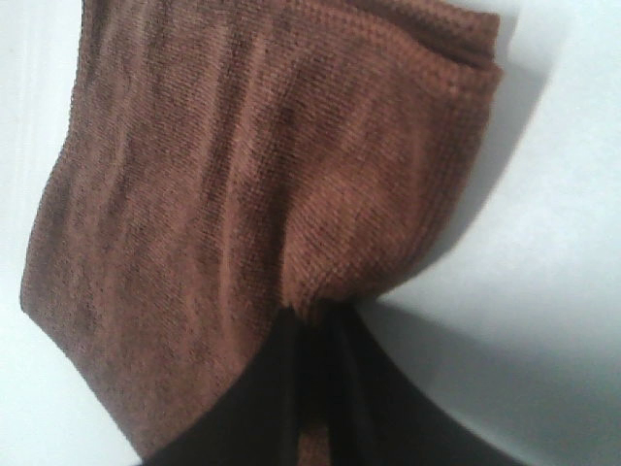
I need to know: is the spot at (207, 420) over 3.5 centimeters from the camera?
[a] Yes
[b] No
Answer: a
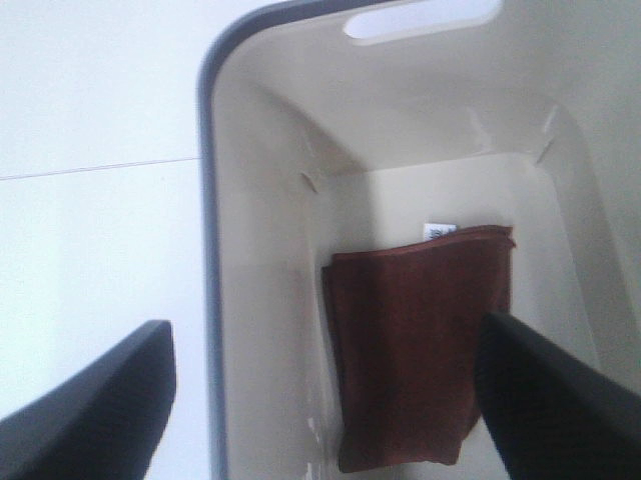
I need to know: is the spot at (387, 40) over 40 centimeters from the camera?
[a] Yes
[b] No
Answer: b
